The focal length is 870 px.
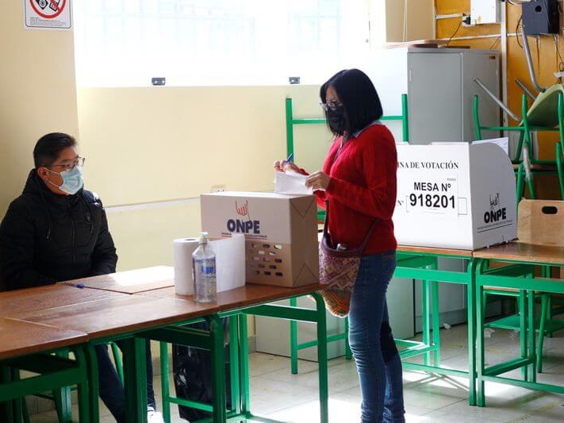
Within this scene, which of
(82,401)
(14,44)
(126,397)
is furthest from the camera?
(14,44)

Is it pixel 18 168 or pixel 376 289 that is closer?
pixel 376 289

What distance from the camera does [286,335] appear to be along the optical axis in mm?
4984

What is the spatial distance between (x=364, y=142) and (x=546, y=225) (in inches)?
71.4

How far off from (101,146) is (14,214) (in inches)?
37.3

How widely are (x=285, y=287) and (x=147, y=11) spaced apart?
219cm

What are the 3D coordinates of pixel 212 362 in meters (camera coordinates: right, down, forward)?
(-0.22, 0.48, 2.79)

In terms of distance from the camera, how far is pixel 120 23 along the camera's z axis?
178 inches

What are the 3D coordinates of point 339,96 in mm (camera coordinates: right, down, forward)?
(210, -417, 3171)

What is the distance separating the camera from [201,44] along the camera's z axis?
4.92 m

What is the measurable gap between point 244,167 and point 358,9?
1604 millimetres

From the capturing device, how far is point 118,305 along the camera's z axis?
282 centimetres

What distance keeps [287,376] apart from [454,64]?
2337 millimetres

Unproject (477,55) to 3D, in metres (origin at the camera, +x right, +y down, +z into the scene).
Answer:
(1.30, -1.03, 5.79)

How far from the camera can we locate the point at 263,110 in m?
5.18

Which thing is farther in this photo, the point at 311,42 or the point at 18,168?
the point at 311,42

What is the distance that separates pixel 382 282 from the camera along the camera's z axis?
3195 millimetres

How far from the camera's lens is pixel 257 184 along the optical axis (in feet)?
16.9

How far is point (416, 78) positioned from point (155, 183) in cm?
183

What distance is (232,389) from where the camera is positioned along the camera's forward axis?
3.75 m

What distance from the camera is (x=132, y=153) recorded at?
4531mm

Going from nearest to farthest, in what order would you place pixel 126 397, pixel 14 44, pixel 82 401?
pixel 82 401 → pixel 126 397 → pixel 14 44

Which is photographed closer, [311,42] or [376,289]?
[376,289]
